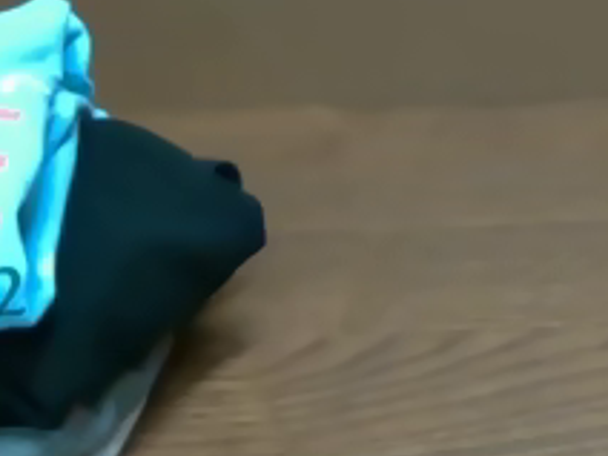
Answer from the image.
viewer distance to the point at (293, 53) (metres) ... 0.603
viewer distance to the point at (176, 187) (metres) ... 0.364
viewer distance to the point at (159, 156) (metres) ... 0.378
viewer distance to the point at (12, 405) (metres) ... 0.297
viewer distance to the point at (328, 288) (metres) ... 0.438
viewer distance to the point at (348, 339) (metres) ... 0.403
